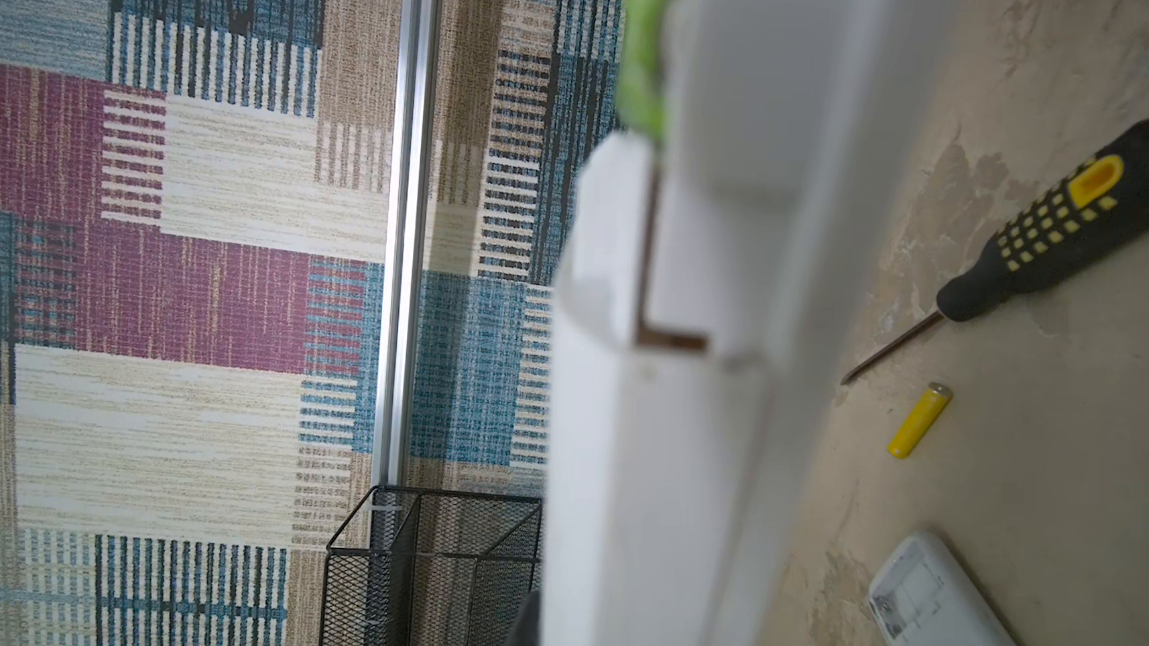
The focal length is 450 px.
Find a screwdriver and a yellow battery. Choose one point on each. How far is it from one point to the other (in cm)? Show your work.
Screwdriver: pixel (1069, 217), depth ≈ 15.4 cm
Yellow battery: pixel (931, 405), depth ≈ 22.5 cm
Gap in the image plane ≈ 6.7 cm
Depth gap = 22.5 − 15.4 = 7.1 cm
Distance = √(gap in the image plane² + depth gap²) = √(6.7² + 7.1²) = 9.8 cm
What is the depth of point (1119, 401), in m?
0.156
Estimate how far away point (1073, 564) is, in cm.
16.3
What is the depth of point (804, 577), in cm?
32.8
